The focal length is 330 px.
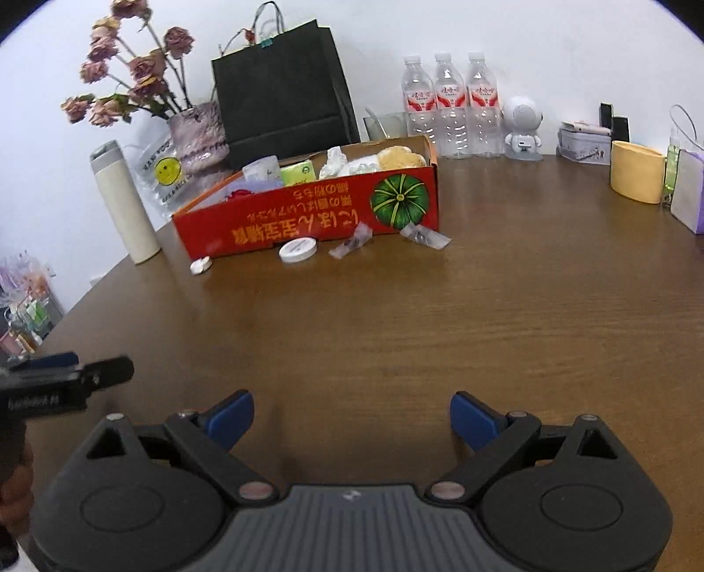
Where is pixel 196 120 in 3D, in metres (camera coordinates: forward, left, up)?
(0.530, 0.325, 0.407)

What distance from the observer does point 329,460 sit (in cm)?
15.1

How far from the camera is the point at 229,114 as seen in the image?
0.53 meters

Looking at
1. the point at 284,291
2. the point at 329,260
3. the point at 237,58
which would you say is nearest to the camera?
the point at 284,291

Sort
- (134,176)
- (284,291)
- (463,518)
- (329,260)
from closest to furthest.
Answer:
(463,518) < (284,291) < (329,260) < (134,176)

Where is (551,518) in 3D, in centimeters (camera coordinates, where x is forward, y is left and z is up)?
(4.2, -3.5, -3.6)

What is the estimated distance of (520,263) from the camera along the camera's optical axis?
0.816 feet

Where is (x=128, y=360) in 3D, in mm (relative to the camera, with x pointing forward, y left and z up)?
(185, 154, -30)

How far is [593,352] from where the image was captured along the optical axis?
16.1cm

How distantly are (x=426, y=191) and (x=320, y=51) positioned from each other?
383mm

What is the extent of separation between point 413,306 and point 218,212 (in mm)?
253

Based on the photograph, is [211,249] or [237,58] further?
[237,58]

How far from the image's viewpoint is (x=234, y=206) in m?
0.33

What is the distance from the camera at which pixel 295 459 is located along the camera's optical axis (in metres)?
0.15

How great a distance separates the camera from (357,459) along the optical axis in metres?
0.15

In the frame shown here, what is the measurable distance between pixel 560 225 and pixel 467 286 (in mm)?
162

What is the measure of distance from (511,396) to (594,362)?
0.06m

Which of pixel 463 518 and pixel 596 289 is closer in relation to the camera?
pixel 463 518

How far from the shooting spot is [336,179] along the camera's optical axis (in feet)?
0.98

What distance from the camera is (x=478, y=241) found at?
29.1 cm

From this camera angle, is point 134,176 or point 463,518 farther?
point 134,176

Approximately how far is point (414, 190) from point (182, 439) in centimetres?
28.8

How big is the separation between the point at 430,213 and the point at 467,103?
38.5 cm
